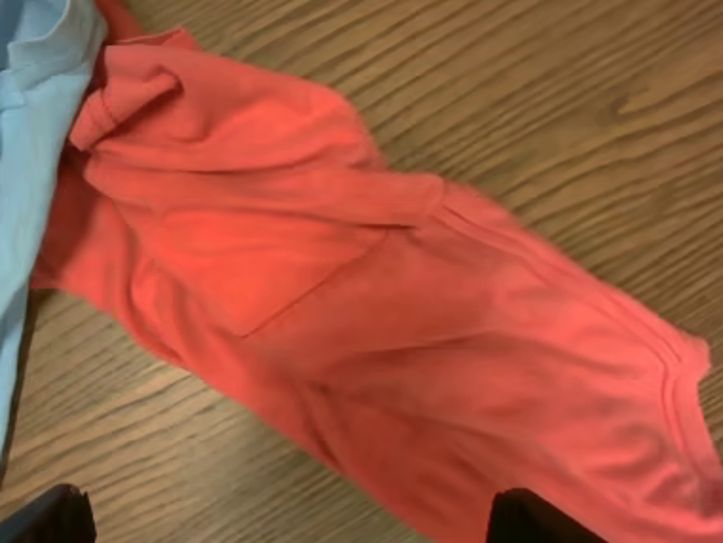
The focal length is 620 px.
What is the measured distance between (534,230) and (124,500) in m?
0.240

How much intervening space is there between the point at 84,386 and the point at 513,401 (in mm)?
206

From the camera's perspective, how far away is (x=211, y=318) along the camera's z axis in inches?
11.36

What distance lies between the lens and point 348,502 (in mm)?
299

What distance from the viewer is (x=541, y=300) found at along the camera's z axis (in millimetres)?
307

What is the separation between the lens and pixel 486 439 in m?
0.295

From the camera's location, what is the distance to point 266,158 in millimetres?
284

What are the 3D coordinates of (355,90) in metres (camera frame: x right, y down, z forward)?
(-0.004, -0.090, 0.311)

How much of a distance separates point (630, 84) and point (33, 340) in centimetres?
32.4

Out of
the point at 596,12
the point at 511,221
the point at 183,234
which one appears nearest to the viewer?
the point at 183,234

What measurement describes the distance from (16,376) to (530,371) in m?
0.247

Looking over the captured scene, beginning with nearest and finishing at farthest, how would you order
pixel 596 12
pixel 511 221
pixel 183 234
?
pixel 183 234 < pixel 511 221 < pixel 596 12

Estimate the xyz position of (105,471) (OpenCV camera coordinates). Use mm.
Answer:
(-125, 98, 284)

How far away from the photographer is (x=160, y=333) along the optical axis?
288 millimetres

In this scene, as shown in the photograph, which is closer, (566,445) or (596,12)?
(566,445)

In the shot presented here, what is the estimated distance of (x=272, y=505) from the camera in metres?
0.294

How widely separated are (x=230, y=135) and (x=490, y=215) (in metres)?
0.128

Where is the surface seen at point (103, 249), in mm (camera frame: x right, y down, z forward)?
(-126, -11, 288)

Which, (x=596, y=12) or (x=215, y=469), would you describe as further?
(x=596, y=12)

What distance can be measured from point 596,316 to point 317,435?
0.480ft

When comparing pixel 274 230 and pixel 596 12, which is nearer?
pixel 274 230

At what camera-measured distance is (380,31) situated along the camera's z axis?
12.37 inches

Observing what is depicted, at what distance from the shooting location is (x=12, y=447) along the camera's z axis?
27.9 cm
